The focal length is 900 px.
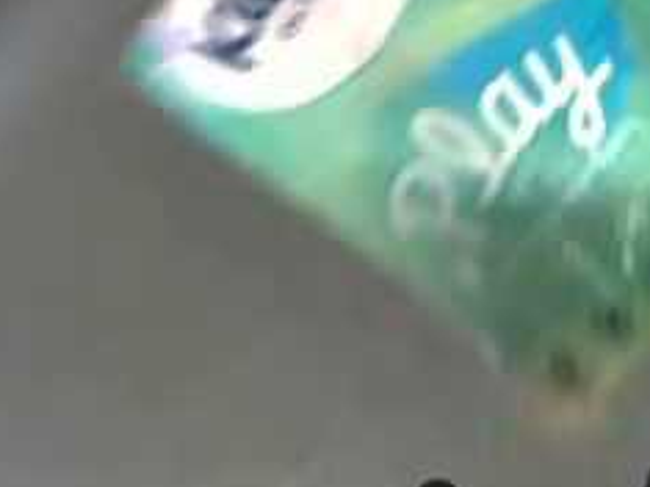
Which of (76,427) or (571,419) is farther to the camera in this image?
(76,427)

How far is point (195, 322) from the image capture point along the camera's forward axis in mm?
137

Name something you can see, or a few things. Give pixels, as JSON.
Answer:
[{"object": "Kleenex tissue pack", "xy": [493, 59]}]

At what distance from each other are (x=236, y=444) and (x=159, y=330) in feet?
0.066

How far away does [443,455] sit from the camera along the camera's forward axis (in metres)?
0.131

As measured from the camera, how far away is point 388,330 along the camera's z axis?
12.9 cm

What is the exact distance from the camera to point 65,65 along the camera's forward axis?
0.133m

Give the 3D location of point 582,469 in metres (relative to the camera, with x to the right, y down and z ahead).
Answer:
(0.037, 0.032, 0.125)

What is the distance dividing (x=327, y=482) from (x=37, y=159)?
0.062m

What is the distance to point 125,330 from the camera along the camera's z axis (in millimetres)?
141

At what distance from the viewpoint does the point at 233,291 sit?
0.442 ft

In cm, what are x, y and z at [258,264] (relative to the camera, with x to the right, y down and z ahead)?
(-0.9, 0.3, 13.3)

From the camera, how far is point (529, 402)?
0.125 meters

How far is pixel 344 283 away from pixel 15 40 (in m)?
0.055

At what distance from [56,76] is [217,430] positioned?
0.181 ft

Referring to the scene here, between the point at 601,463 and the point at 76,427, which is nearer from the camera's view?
the point at 601,463

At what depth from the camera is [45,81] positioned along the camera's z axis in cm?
13.4
